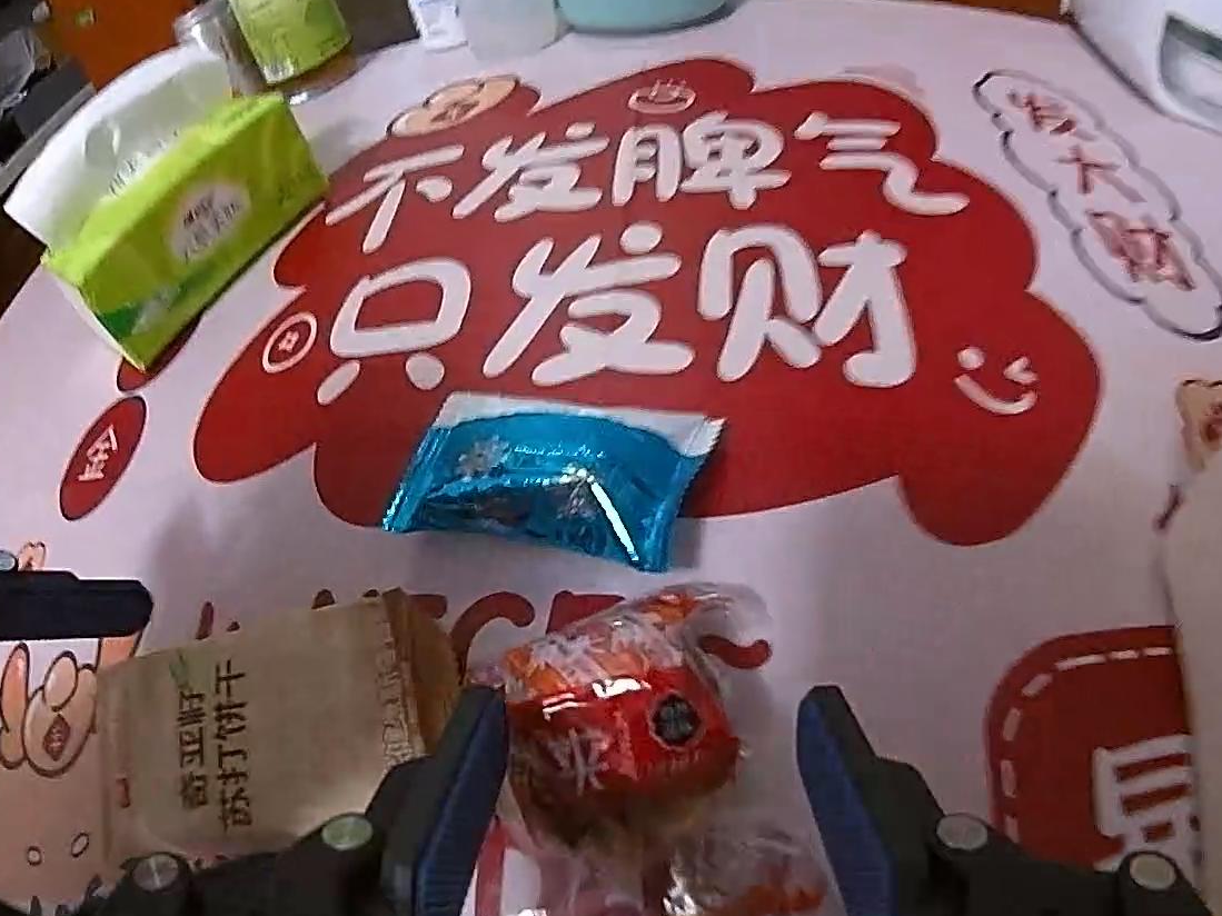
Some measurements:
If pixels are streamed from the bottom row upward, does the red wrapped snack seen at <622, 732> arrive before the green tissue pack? Yes
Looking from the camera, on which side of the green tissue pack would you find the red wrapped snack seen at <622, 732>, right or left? Right
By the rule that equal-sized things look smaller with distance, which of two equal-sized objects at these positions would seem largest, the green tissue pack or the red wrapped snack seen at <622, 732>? The red wrapped snack
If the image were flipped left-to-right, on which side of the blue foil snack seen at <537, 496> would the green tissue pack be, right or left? Right
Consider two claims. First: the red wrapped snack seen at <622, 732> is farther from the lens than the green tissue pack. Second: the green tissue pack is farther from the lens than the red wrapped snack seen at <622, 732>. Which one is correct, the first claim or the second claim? The second claim
